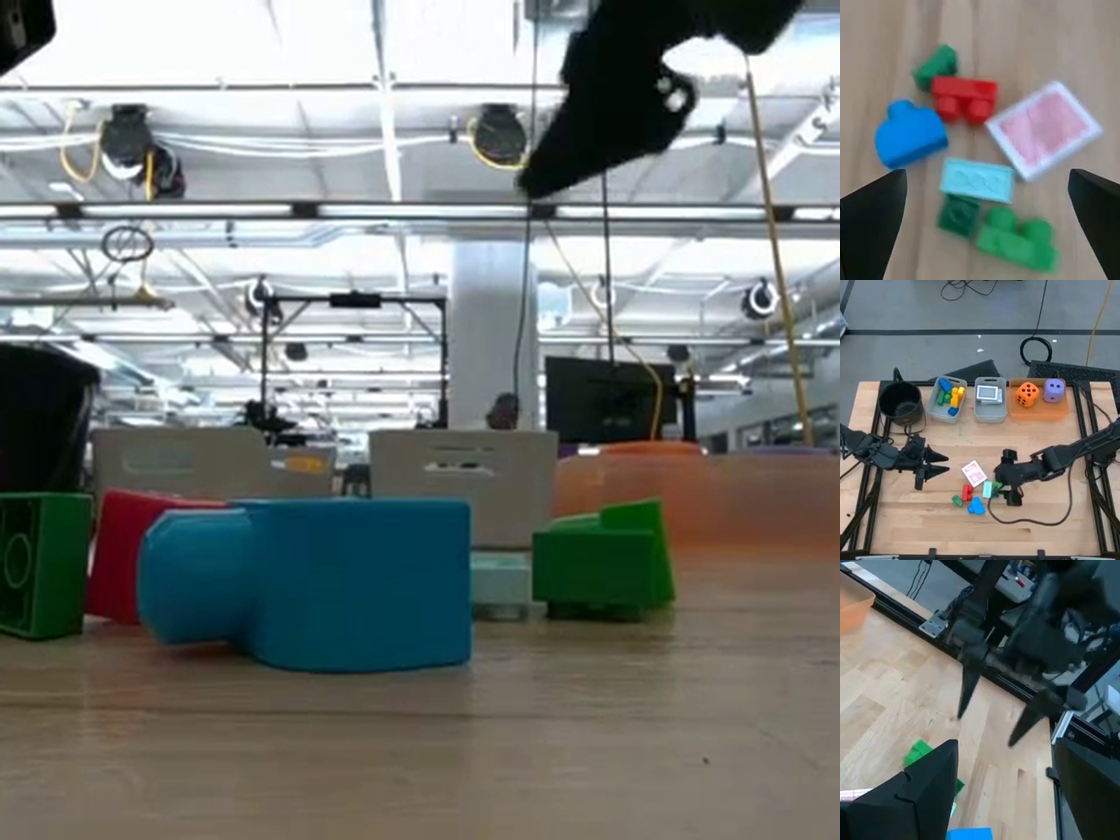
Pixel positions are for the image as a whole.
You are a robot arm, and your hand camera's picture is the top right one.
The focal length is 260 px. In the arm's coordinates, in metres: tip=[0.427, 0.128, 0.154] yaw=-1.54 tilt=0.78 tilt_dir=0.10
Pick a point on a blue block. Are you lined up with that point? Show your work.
Blue block: at (910, 136)
Going straight down, the gripper lands at: (984, 216)
Gap right in the picture ≈ -0.066 m
Gap up in the picture ≈ 0.067 m
Picture right, in the arm's axes = (cos(yaw), sin(yaw)) = (cos(-1.54), sin(-1.54)) = (0.031, -1.000)
Picture up, in the arm's axes = (-sin(yaw), cos(yaw)) = (1.000, 0.031)
Move = gap right × picture right + gap up × picture up = -0.066 × (0.031, -1.000) + 0.067 × (1.000, 0.031) = (0.065, 0.068) m
Goal = tip + move = (0.427, 0.128) + (0.065, 0.068) = (0.492, 0.196) m
Length of the move = √(0.065² + 0.068²) = 0.094 m
Lined up (within 0.02 m)? 0.094 ≥ 0.02, so no
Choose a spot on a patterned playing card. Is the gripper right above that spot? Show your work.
Patterned playing card: at (1044, 129)
Going straight down, the gripper lands at: (984, 216)
Gap right in the picture ≈ 0.059 m
Gap up in the picture ≈ 0.079 m
Picture right, in the arm's axes = (cos(yaw), sin(yaw)) = (cos(-1.54), sin(-1.54)) = (0.031, -1.000)
Picture up, in the arm's axes = (-sin(yaw), cos(yaw)) = (1.000, 0.031)
Move = gap right × picture right + gap up × picture up = 0.059 × (0.031, -1.000) + 0.079 × (1.000, 0.031) = (0.081, -0.057) m
Goal = tip + move = (0.427, 0.128) + (0.081, -0.057) = (0.508, 0.071) m
Length of the move = √(0.081² + (-0.057)²) = 0.099 m
Lined up (within 0.02 m)? 0.099 ≥ 0.02, so no
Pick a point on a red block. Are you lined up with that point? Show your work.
Red block: at (962, 96)
Going straight down, the gripper lands at: (984, 216)
Gap right in the picture ≈ -0.018 m
Gap up in the picture ≈ 0.109 m
Picture right, in the arm's axes = (cos(yaw), sin(yaw)) = (cos(-1.54), sin(-1.54)) = (0.031, -1.000)
Picture up, in the arm's axes = (-sin(yaw), cos(yaw)) = (1.000, 0.031)
Move = gap right × picture right + gap up × picture up = -0.018 × (0.031, -1.000) + 0.109 × (1.000, 0.031) = (0.108, 0.021) m
Goal = tip + move = (0.427, 0.128) + (0.108, 0.021) = (0.535, 0.149) m
Length of the move = √(0.108² + 0.021²) = 0.110 m
Lined up (within 0.02 m)? 0.110 ≥ 0.02, so no
